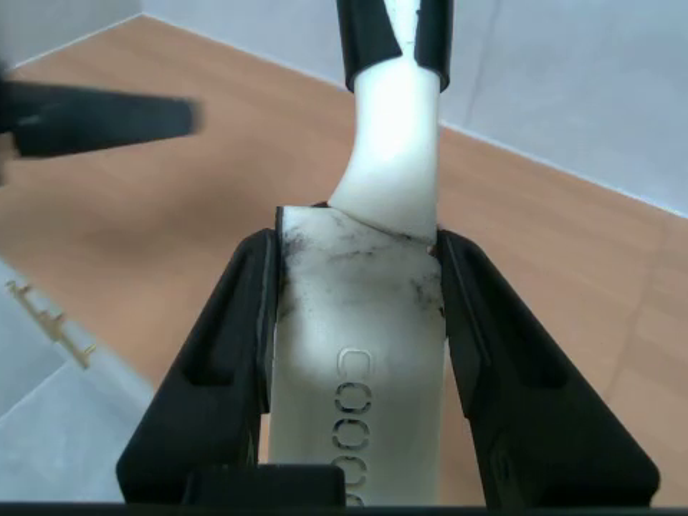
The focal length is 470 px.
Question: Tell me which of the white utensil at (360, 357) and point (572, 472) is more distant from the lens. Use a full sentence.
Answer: Ranking the white utensil at (360, 357) and point (572, 472) by depth, the farther comes out as the white utensil at (360, 357).

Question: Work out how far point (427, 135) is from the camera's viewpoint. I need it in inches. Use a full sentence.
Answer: Point (427, 135) lies at roughly 5.0 in from the camera.

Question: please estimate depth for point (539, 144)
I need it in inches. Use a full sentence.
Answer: Along the camera's viewing axis, point (539, 144) is 28.5 in out.

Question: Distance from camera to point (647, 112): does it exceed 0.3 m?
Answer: Yes.

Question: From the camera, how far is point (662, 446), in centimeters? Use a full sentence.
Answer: Point (662, 446) lies at roughly 45.3 cm from the camera.

